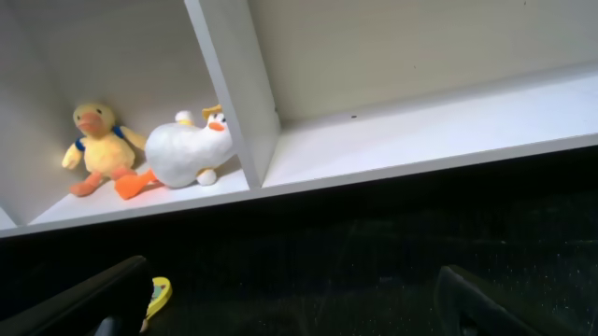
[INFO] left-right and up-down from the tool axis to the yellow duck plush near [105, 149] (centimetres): left by 27.8 and down by 10.4
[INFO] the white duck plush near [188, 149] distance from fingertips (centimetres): 27.5
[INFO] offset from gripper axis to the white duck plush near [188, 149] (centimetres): left by 12.6 and down by 6.7
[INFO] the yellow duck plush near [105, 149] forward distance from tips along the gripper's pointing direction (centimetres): 31.5
